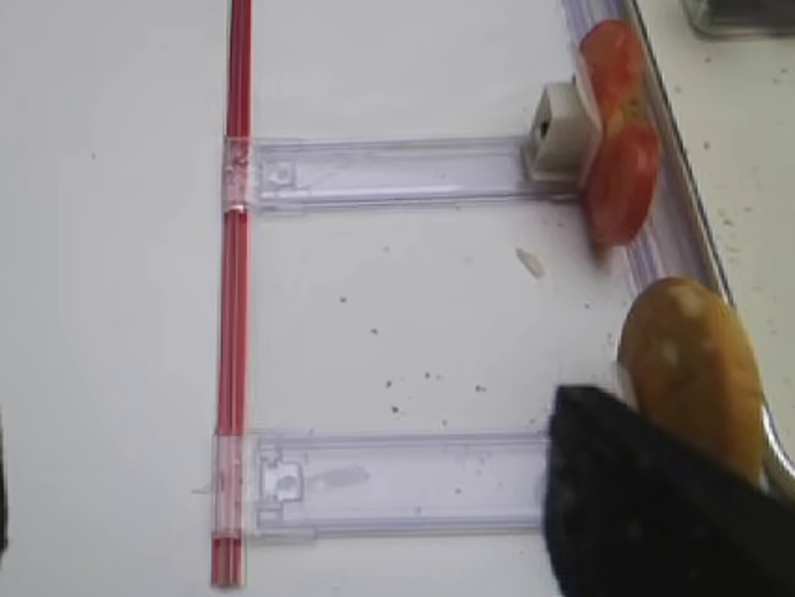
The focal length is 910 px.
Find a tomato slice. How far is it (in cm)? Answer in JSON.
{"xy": [618, 191], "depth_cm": 34.5}
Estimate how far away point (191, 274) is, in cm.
38.3
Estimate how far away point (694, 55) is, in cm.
43.1
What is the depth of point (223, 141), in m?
0.421
